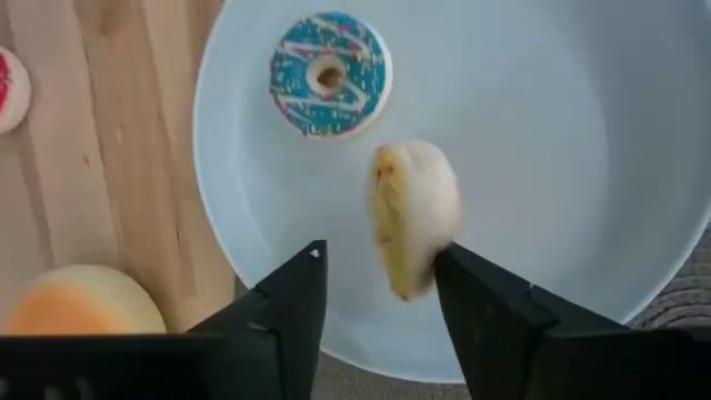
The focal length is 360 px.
<question>If the photo were a map with north at the top, would the small pale yellow donut at x=413, y=228 be north of the blue-frosted donut at x=328, y=72? Format: JSON</question>
<answer>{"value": "no"}</answer>
<question>Working up from the photo's lower edge, would the small pale yellow donut at x=413, y=228 be met sooner than the blue-frosted donut at x=328, y=72? Format: JSON</question>
<answer>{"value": "yes"}</answer>
